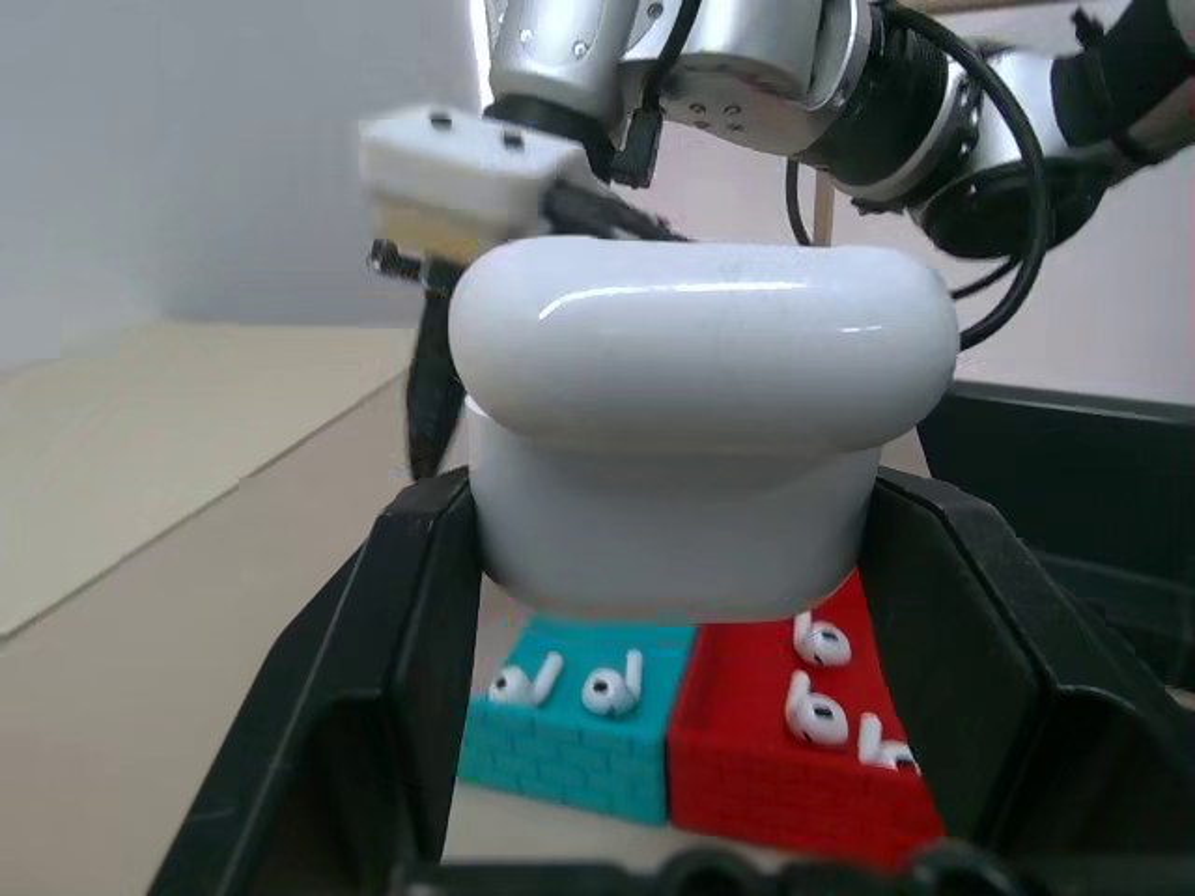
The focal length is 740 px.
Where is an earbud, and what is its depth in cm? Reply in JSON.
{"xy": [607, 695], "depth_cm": 24.1}
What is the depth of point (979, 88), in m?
0.265
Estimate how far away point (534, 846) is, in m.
0.201
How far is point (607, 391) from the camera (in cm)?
7.0
